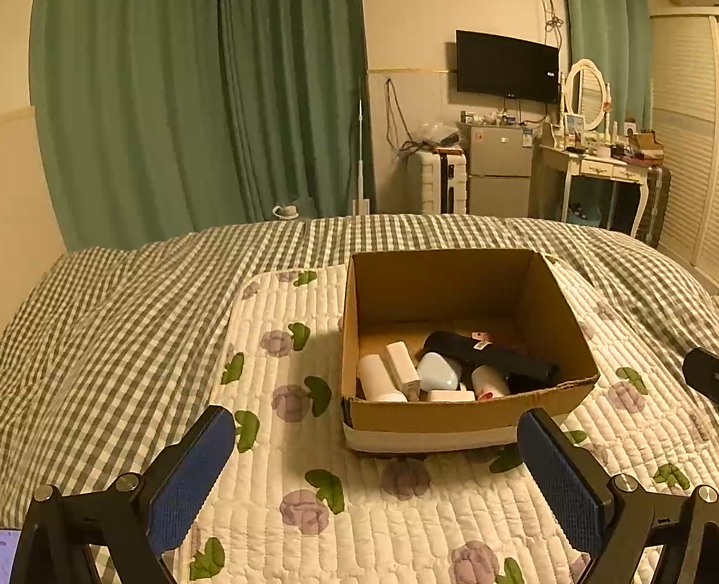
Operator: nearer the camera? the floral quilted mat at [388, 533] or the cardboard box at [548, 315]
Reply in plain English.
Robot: The floral quilted mat is the nearer one.
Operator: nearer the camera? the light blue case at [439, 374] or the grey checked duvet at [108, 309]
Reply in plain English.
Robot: The light blue case is the nearer one.
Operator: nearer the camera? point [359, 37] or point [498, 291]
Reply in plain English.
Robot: Point [498, 291] is the nearer one.
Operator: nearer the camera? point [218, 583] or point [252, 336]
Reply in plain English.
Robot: Point [218, 583] is the nearer one.
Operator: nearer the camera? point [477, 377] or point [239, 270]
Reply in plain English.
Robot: Point [477, 377] is the nearer one.
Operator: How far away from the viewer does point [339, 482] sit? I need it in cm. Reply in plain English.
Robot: Somewhere near 27.4cm.
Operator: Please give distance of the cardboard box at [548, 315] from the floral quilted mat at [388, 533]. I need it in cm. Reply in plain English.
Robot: About 26.8cm.
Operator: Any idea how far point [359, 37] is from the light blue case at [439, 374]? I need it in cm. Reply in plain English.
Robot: Around 223.0cm.
